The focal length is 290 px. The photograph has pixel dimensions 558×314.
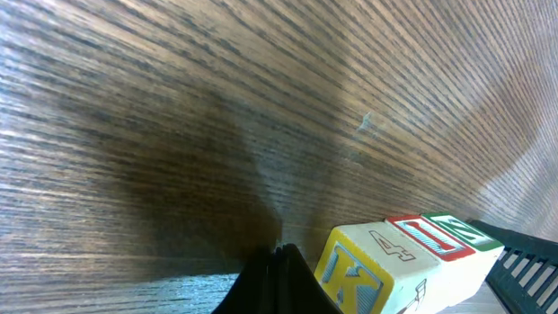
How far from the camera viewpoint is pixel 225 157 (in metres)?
0.075

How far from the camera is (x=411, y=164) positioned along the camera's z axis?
4.89 inches

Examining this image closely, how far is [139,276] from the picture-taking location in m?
0.075

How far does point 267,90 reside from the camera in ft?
0.242

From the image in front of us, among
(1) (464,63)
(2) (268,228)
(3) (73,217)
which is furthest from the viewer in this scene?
(1) (464,63)

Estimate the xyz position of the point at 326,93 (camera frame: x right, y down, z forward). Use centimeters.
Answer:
(1.4, -1.8, 8.4)

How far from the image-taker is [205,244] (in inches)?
3.25

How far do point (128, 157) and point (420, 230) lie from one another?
0.385ft

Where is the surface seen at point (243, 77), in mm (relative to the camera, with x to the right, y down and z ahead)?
(-8, -19, 69)

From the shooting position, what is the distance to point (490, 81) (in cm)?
13.3

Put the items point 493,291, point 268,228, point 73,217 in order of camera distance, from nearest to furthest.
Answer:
point 73,217 → point 268,228 → point 493,291

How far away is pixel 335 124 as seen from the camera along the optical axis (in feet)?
0.299

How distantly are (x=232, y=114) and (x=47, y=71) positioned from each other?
0.118 feet

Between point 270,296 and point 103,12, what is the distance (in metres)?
0.069

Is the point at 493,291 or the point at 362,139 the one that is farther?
the point at 493,291

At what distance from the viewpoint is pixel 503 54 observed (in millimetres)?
130

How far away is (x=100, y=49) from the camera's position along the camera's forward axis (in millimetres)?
52

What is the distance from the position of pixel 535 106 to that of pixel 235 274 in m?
0.201

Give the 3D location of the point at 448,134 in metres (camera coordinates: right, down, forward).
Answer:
(0.077, -0.010, 0.132)

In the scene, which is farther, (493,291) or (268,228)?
(493,291)

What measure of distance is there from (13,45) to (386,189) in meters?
0.120

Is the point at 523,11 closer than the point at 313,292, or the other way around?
the point at 313,292
